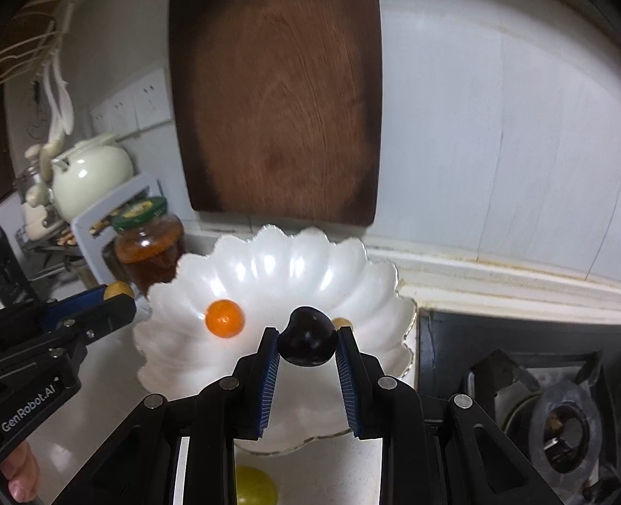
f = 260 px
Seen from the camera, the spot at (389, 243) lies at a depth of 340 millimetres.
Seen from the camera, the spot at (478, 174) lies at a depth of 249 millimetres.
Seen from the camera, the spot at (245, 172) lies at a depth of 303 millimetres.
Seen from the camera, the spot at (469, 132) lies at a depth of 226 millimetres.
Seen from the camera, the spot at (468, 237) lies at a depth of 297 millimetres.
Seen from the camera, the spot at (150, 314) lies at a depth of 239 millimetres.
